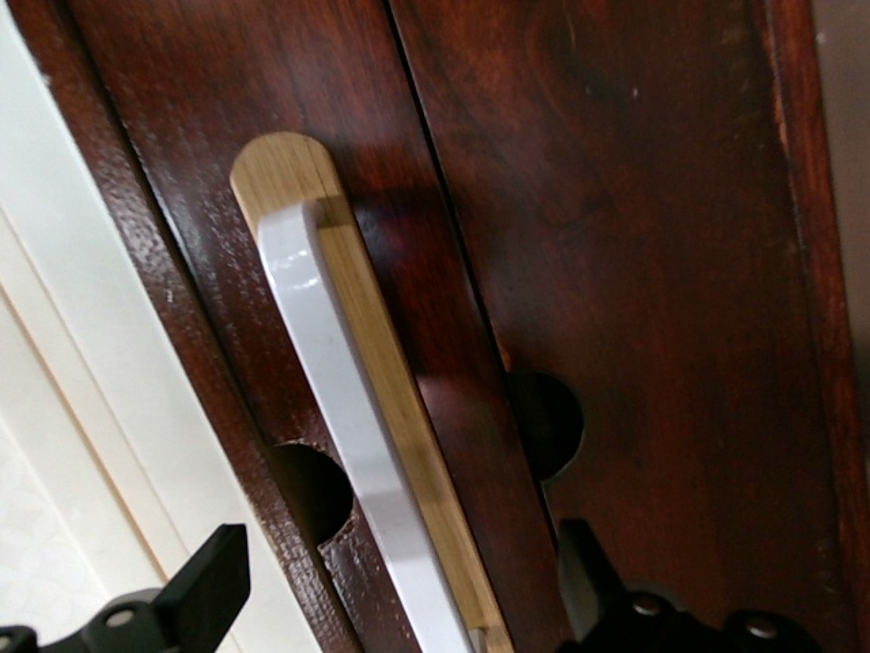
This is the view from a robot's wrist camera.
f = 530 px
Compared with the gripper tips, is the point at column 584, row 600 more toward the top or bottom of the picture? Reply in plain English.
The point at column 584, row 600 is closer to the bottom edge than the gripper tips.
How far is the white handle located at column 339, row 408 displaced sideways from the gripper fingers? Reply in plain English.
That's 1.4 cm to the left.
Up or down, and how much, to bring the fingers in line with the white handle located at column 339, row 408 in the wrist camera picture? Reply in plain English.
Target offset 3.7 cm up.
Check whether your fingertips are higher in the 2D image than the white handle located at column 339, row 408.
No.
